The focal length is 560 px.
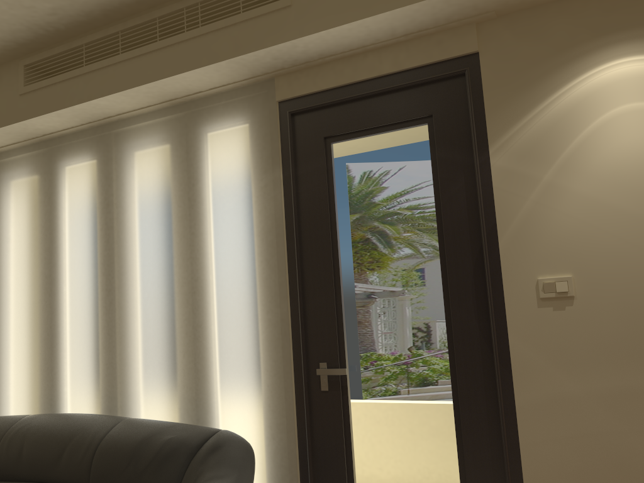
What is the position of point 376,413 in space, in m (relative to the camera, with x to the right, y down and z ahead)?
(0.25, 0.79, 2.56)

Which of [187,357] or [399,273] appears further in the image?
[187,357]

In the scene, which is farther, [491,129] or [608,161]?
[491,129]

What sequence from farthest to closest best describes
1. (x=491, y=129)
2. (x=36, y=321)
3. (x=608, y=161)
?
(x=36, y=321) → (x=491, y=129) → (x=608, y=161)

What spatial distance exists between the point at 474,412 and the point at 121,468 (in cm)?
161

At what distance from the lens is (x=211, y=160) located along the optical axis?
9.82 ft

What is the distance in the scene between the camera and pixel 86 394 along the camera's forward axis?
325 centimetres

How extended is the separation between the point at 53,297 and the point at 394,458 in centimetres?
227

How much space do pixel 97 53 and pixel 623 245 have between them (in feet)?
9.46

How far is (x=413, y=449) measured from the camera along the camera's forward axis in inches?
97.3

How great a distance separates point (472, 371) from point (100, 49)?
2.51 meters

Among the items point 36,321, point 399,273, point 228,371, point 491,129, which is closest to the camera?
point 491,129

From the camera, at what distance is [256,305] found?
9.18ft

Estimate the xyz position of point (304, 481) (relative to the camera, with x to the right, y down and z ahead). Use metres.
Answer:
(-0.08, 1.13, 2.63)

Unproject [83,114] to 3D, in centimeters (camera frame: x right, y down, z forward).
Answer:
(-137, -73, 322)

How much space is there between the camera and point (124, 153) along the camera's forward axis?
3273mm

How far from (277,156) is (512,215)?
118 centimetres

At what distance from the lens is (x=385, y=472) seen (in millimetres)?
2517

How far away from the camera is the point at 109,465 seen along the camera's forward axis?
8.48 ft

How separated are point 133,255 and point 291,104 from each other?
4.11 feet

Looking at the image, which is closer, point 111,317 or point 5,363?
point 111,317

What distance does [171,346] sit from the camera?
3.01 meters

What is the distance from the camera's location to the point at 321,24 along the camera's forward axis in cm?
244
